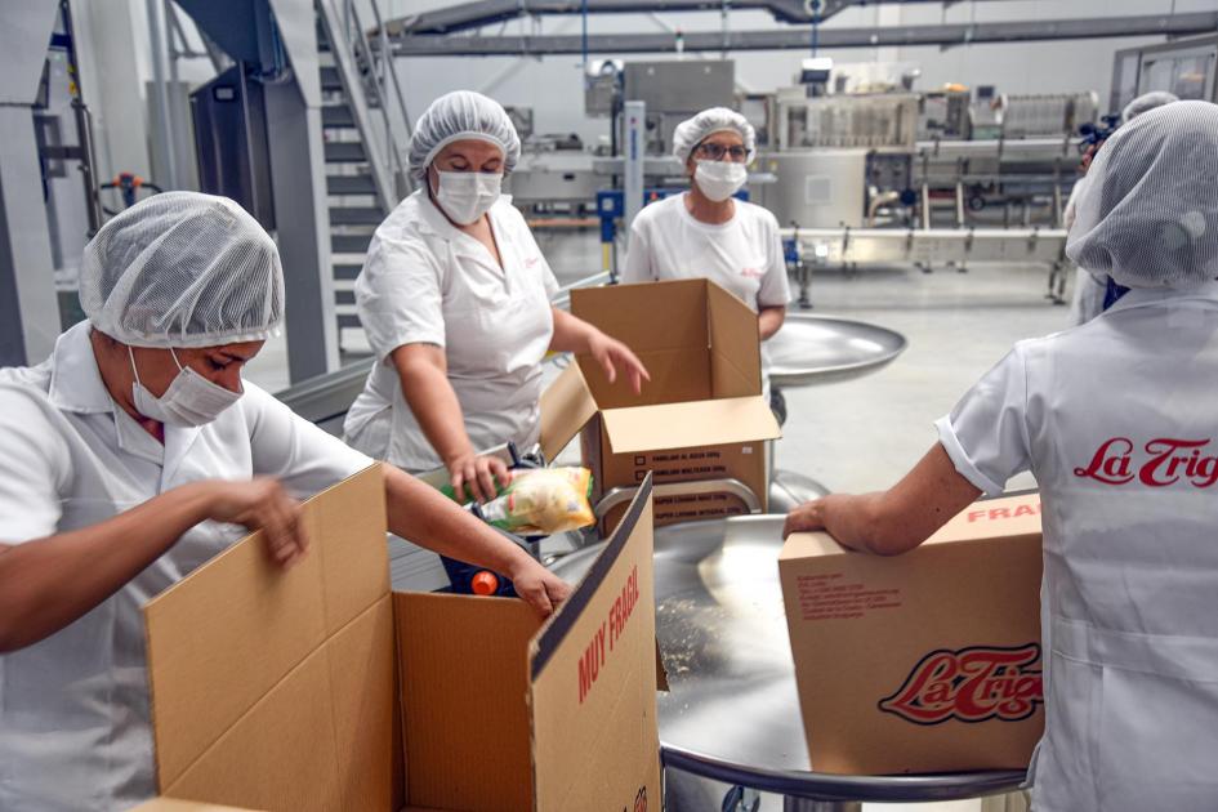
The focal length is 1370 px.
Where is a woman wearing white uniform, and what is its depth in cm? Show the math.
Pixel: (460, 308)
Opposite edges: (456, 490), (468, 92)
Size in the image = √((468 − 456)² + (490 − 92)²) = 398 px
Real size ≈ 83.3 cm
Distance from the camera = focal length × real size ÷ size in the image = 1370 × 83.3 ÷ 398 = 286.7 cm
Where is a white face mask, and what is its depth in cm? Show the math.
Pixel: (182, 397)
Opposite edges: (132, 391), (240, 398)
Size in the image = √((240 − 132)² + (398 − 391)²) = 108 px
Real size ≈ 14.5 cm
Distance from the camera = focal length × real size ÷ size in the image = 1370 × 14.5 ÷ 108 = 183.9 cm
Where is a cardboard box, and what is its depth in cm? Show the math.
Pixel: (920, 646)
Opposite edges: (807, 734), (1039, 553)
Size in the image = √((1039 − 807)² + (734 − 553)²) = 294 px
Real size ≈ 42.5 cm
Distance from the camera = focal length × real size ÷ size in the image = 1370 × 42.5 ÷ 294 = 198.0 cm
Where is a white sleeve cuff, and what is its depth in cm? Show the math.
Pixel: (963, 459)
Opposite edges: (935, 422), (993, 495)
Size in the image = √((993 − 935)² + (495 − 422)²) = 93 px
Real size ≈ 12.7 cm
Distance from the camera = focal length × real size ÷ size in the image = 1370 × 12.7 ÷ 93 = 187.1 cm
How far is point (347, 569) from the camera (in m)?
1.78
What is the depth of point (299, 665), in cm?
170.5
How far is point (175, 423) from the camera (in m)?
1.85
